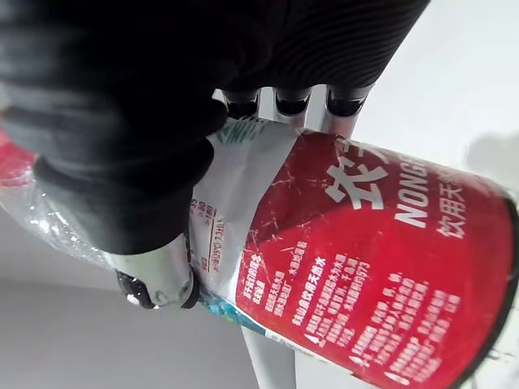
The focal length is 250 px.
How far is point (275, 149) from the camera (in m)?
0.083
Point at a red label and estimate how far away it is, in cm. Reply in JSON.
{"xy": [377, 258], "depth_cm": 6.7}
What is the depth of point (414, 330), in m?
0.067
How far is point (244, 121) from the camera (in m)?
0.089
